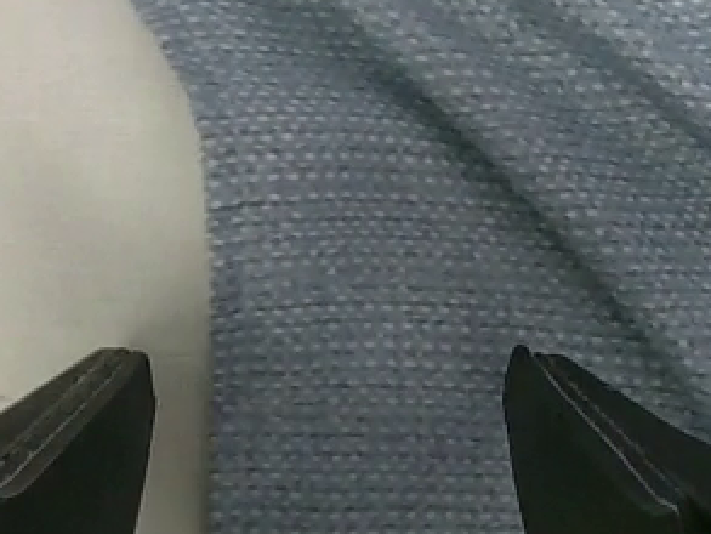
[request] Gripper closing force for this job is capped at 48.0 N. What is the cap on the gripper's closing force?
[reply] 48.0 N
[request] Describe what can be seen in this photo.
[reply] A blue-grey textured fabric with small pale flecks covers most of the view, with a plain cream surface showing on the left. Two dark gripper fingers reach in from the bottom corners.
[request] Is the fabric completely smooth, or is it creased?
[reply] Creased, with diagonal folds
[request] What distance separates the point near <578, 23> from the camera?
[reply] 141 mm
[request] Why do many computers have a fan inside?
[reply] The fan moves air over hot parts such as the processor to keep them from overheating.
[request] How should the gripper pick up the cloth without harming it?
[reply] Pinch a fold gently and lift slowly
